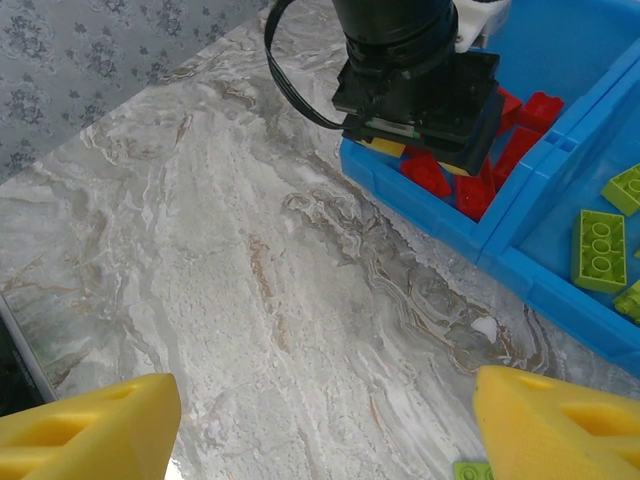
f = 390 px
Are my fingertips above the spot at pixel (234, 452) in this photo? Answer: Yes
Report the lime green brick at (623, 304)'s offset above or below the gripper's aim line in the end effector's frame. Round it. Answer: Down 10 cm
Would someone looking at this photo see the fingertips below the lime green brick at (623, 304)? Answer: Yes
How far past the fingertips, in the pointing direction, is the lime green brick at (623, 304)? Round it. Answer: 17 cm
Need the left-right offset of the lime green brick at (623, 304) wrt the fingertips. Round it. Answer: Right 23 cm
